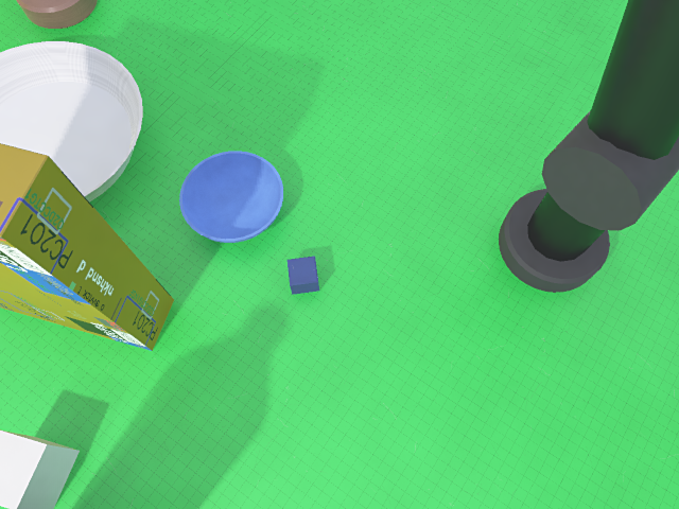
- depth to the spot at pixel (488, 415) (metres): 0.569
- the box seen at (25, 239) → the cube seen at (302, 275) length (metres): 0.285
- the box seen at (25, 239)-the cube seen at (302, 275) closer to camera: box
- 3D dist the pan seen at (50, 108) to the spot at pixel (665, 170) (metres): 0.684
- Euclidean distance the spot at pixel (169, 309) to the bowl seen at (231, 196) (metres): 0.147
